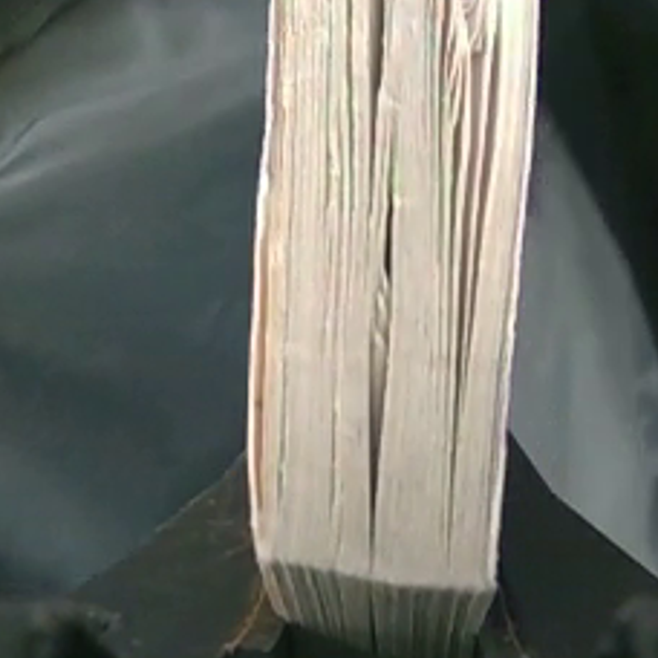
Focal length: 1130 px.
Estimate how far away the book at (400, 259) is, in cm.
8.3
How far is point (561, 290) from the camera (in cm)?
39.5
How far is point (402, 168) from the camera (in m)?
0.083
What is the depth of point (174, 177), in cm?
34.4
